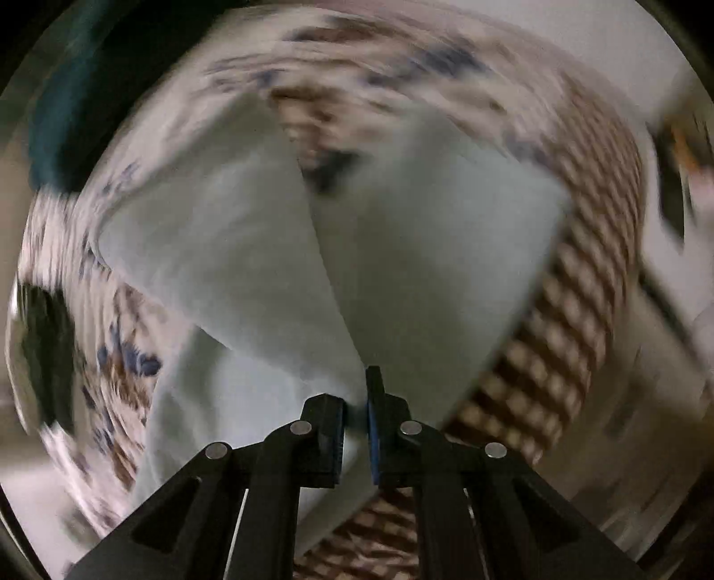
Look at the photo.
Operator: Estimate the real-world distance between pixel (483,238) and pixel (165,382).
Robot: 23.2 cm.
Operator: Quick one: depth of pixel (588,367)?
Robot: 13.5 cm.
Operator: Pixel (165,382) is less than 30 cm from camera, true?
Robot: Yes.
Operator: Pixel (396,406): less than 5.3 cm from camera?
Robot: No.
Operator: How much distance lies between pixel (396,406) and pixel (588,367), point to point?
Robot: 15.1 cm.
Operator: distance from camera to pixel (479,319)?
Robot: 14.7 cm.
